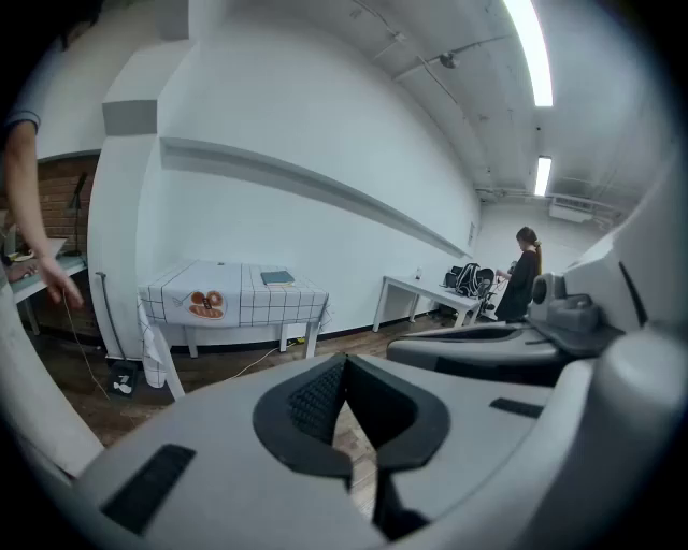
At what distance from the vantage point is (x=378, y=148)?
128.1 cm

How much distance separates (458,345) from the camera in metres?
0.077

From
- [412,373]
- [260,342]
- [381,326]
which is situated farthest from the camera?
[381,326]

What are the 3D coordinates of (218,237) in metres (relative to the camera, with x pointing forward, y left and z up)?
(0.914, 0.843, 0.247)

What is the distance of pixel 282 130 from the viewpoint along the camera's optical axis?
2.669 feet

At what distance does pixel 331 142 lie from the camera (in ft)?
3.360

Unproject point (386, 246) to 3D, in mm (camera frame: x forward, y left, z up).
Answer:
(1829, -483, 328)

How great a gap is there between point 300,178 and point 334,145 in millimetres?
371

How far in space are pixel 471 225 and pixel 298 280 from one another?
13.514 feet

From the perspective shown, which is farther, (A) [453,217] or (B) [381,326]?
(A) [453,217]

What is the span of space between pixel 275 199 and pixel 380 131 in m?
1.193

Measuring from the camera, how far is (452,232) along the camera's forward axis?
2.547 m

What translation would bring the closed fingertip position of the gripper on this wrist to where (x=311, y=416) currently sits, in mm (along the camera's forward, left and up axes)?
(-47, 24, -15)

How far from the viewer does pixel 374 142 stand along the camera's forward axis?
4.068ft

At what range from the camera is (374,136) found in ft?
4.017

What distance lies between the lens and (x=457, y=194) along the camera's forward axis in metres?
2.435

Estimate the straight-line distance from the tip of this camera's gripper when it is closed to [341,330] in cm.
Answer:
173.7

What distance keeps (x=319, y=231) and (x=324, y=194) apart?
12.21 inches

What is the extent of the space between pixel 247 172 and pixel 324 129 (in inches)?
25.05

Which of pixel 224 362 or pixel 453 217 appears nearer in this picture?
pixel 224 362

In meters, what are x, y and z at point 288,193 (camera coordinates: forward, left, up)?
(1.105, 0.419, 0.606)

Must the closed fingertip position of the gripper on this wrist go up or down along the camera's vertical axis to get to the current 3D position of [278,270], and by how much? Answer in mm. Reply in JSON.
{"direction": "up", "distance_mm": 85}

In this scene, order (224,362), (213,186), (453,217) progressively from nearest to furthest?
(213,186), (224,362), (453,217)

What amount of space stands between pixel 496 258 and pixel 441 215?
8.871 feet

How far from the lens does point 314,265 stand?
4.527 feet

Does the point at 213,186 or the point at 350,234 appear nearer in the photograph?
the point at 213,186

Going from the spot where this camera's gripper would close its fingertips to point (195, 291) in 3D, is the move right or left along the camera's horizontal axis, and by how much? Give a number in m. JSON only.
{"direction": "left", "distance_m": 0.546}
